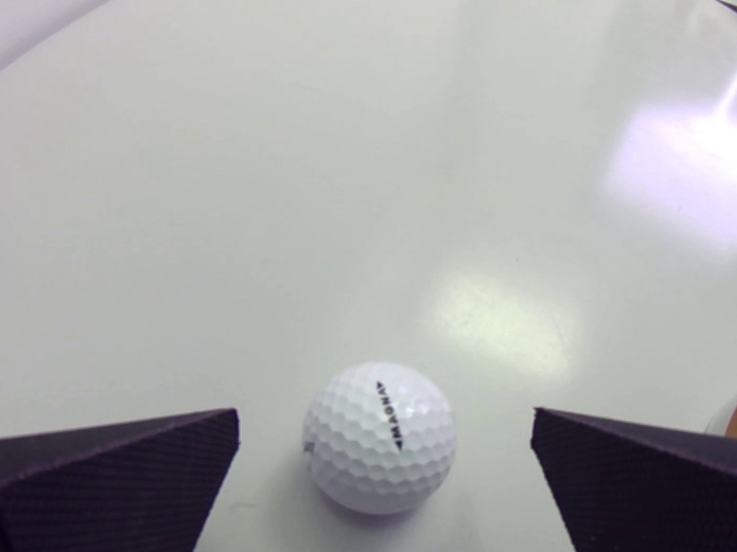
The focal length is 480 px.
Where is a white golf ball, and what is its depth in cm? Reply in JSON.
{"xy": [381, 437], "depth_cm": 11.4}
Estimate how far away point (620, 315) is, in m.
0.19
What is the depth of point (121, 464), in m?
0.06
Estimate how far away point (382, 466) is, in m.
0.11
